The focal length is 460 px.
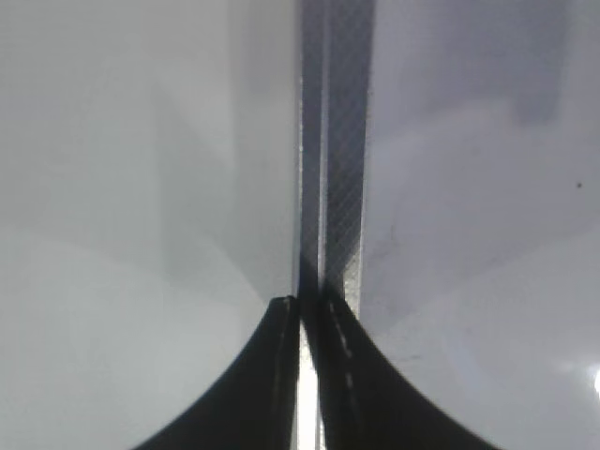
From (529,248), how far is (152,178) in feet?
0.351

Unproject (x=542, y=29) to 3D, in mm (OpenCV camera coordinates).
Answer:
(60, -44, 114)

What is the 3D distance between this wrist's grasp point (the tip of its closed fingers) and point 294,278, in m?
0.022

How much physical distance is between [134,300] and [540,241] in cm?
11.7

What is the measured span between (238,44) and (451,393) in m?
0.121

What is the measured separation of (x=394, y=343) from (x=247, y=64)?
0.090 metres

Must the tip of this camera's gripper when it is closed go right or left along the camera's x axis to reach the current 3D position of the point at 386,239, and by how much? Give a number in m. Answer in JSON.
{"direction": "right", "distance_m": 0.022}

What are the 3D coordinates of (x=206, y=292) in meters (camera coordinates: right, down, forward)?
(-0.027, 0.025, 0.136)

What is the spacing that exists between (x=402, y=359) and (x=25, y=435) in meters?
0.120

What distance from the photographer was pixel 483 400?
5.79 inches

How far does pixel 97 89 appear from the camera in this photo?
117 millimetres

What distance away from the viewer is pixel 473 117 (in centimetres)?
12.0

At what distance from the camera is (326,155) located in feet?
0.401

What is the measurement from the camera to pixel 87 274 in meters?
0.131

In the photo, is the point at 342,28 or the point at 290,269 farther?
the point at 290,269

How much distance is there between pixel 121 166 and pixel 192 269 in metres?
0.035

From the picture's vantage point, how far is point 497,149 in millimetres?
123

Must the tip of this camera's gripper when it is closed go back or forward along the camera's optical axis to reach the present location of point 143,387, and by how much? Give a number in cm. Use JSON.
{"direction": "forward", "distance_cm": 2.4}

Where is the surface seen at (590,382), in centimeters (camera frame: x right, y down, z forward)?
(9.1, 5.4, 14.6)

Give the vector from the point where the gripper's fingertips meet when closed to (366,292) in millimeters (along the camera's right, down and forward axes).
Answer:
(16, -11, 14)

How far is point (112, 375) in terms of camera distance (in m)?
0.141

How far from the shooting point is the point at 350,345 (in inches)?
3.58

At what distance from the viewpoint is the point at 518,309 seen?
0.138 m
